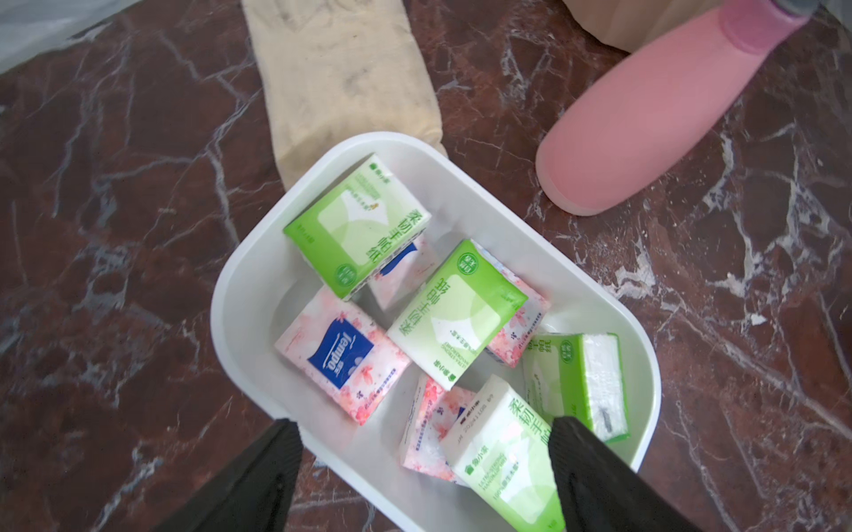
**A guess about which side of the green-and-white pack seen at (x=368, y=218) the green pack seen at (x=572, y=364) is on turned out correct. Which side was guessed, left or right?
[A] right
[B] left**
[A] right

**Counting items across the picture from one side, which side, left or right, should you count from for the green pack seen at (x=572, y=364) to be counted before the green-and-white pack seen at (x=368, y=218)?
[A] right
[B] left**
[A] right

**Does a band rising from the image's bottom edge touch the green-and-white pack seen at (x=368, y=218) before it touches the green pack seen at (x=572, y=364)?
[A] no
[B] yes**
[A] no

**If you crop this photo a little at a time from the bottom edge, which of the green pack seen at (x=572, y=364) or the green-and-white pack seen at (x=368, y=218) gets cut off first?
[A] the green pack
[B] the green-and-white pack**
[A] the green pack

